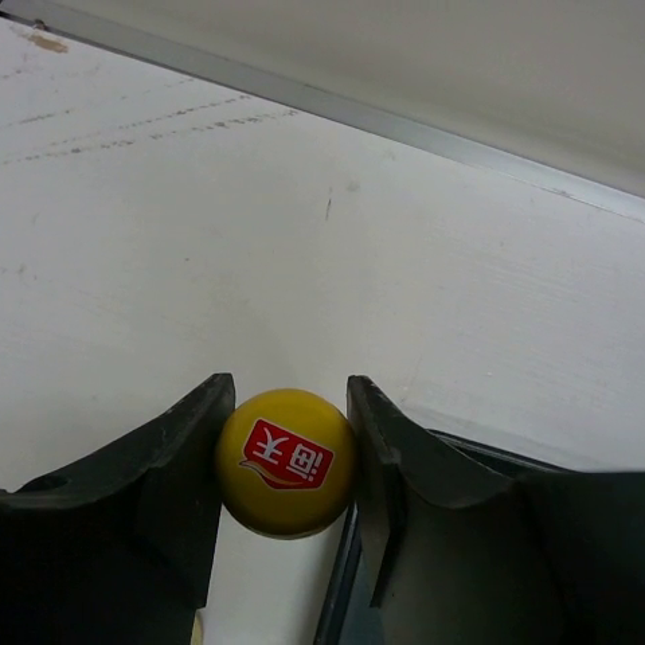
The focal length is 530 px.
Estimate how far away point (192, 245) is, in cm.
33.6
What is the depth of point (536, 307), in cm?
33.4
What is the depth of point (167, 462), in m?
0.084
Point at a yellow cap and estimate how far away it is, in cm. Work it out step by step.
Location: (284, 456)
Edge pixels: (285, 390), (285, 536)
Size in the image = 536 - 390 = 146 px
True size ~ 3.2 cm
Depth = focal length * true size / size in the image = 530 * 3.2 / 146 = 11.6 cm
